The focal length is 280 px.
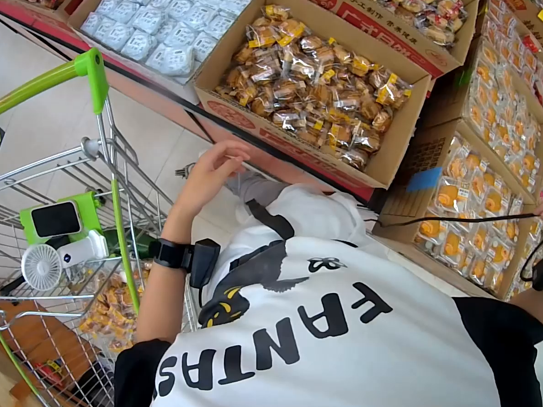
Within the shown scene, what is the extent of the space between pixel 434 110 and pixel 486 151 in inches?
6.71

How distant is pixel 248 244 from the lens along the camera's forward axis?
385 mm

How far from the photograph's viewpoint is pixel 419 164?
0.549 meters

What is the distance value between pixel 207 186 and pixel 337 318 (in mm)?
262

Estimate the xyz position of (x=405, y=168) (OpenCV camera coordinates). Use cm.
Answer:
(31.6, -8.3, 60.7)

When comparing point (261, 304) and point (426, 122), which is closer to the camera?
point (261, 304)

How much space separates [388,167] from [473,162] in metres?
0.229

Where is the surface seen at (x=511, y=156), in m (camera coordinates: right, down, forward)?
(0.617, -0.120, 0.518)

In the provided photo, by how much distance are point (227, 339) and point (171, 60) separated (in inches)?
19.33

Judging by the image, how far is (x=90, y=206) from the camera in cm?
51.3

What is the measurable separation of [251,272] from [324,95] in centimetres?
40.4

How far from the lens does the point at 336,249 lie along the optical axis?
282 millimetres

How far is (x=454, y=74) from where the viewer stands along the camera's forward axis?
1.784ft

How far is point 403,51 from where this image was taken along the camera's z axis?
1.481 feet

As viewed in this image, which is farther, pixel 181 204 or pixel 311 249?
pixel 181 204

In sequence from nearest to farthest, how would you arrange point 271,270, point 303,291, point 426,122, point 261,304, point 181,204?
point 303,291
point 261,304
point 271,270
point 181,204
point 426,122

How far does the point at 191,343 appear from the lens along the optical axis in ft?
0.721

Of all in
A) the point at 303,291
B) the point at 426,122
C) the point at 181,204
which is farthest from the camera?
the point at 426,122

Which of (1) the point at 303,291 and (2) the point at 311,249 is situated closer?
(1) the point at 303,291

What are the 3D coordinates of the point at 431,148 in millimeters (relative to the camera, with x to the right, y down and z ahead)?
(344, -119, 529)

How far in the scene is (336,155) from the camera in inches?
23.69

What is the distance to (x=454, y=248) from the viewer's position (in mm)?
478

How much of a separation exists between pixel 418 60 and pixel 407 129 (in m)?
0.147
